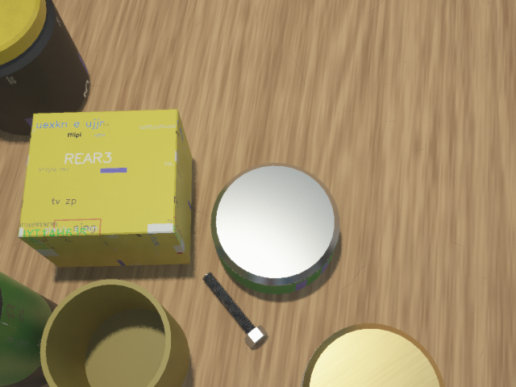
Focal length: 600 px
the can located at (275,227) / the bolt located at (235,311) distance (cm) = 6.2
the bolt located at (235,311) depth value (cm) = 39.8
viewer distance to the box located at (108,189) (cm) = 36.1
